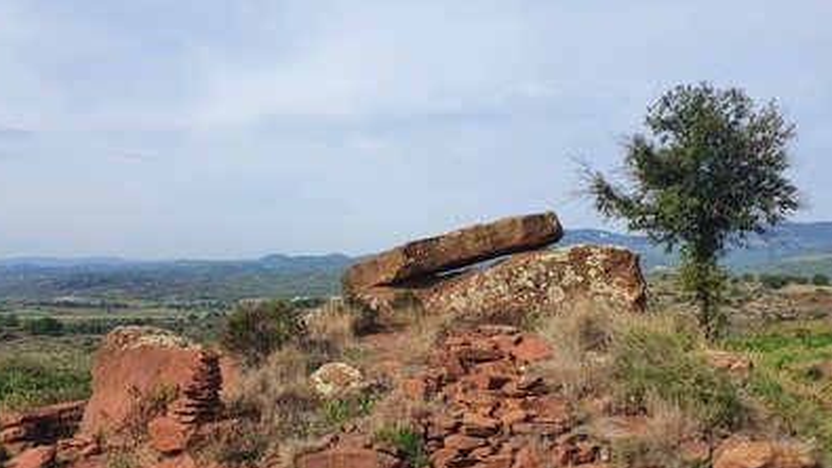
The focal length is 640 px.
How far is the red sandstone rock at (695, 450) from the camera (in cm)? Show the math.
Opposite edges: (678, 451), (711, 451)
Real size ≈ 30.1 cm
Apparent size = 711 − 678 = 33 px
Distance = focal length × real size / apparent size = 640 × 30.1 / 33 = 583.8 cm
